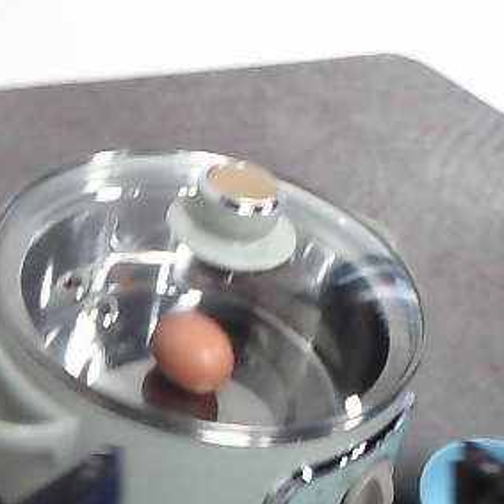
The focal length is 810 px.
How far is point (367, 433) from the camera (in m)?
0.39
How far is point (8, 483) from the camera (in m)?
0.41
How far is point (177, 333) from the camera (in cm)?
48.8
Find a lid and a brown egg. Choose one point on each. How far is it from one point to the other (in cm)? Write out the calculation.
Lid: pixel (123, 239), depth ≈ 48.7 cm
Brown egg: pixel (191, 346), depth ≈ 48.4 cm
Offset across the image ≈ 7.6 cm
Depth offset = 48.7 − 48.4 = 0.3 cm
Total distance = √(offset across the image² + depth offset²) = √(7.6² + 0.3²) = 7.6 cm
